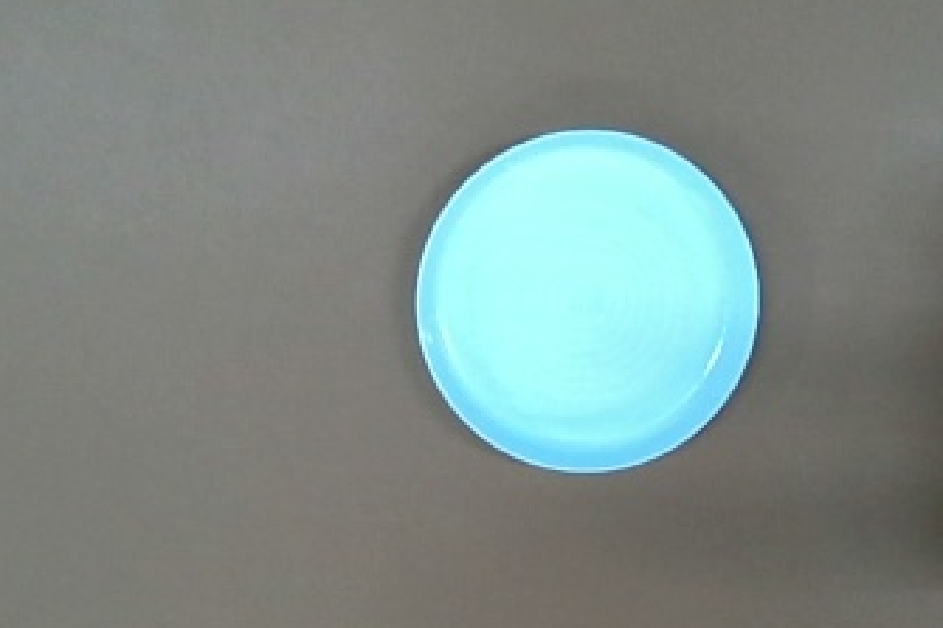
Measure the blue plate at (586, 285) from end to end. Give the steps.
Actual span: about 18.5 cm
Endpoints: (467, 422), (708, 181)
Span in pixels = sqrt((708 - 467)^2 + (422 - 181)^2) = 341 px
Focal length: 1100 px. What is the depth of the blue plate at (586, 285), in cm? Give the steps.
Distance = focal length * actual span / span in pixels = 1100 * 18.5 / 341 = 59.7 cm
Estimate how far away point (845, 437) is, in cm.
62.8
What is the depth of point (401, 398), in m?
0.618
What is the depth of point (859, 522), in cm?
63.6
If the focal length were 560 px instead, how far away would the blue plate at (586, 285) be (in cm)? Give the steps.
Distance = focal length * actual span / span in pixels = 560 * 18.5 / 341 = 30.4 cm
